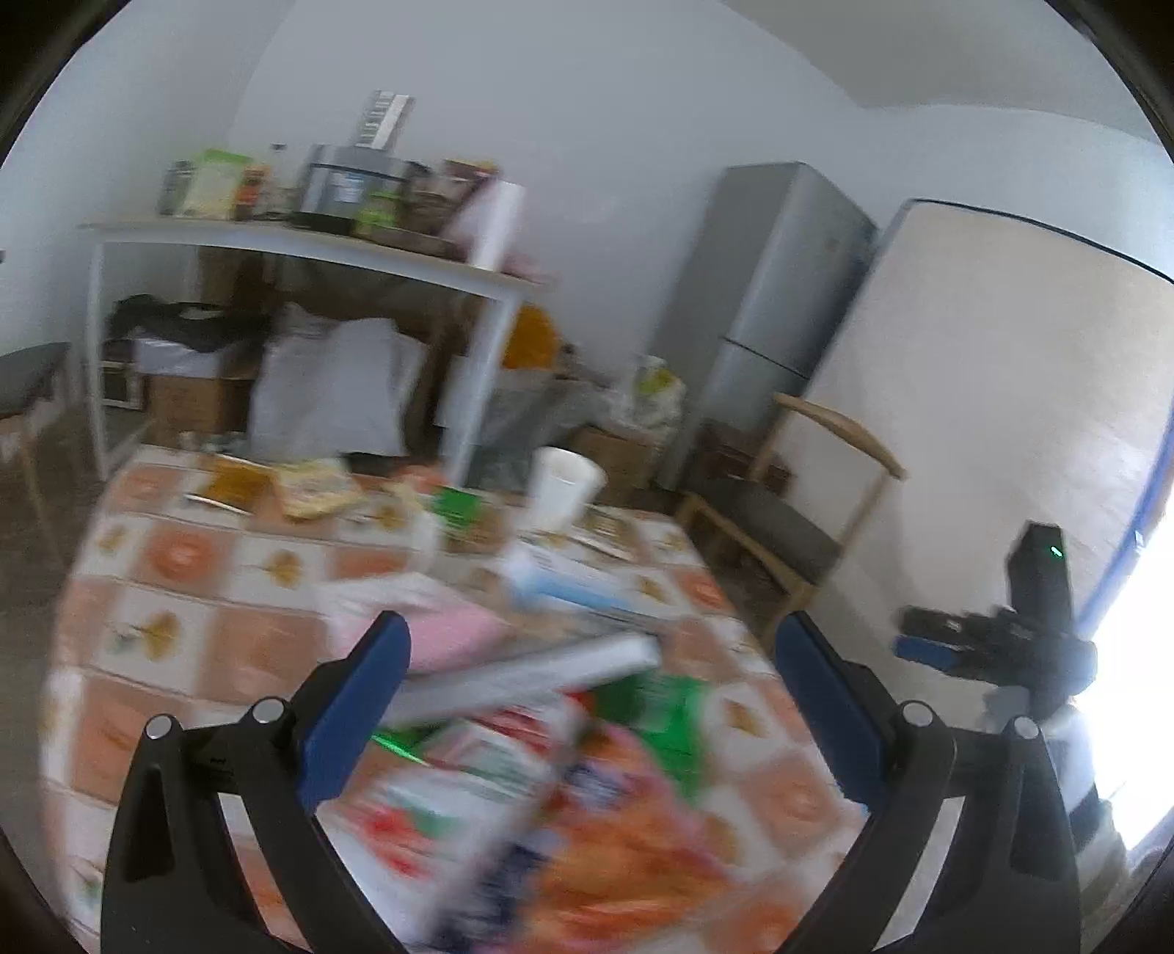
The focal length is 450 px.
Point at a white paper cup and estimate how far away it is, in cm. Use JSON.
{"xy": [564, 481], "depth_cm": 49.5}
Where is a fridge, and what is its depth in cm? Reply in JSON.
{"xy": [772, 273], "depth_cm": 151.3}
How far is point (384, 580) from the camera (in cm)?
35.0
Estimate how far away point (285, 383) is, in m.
1.03
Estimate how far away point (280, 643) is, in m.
0.26
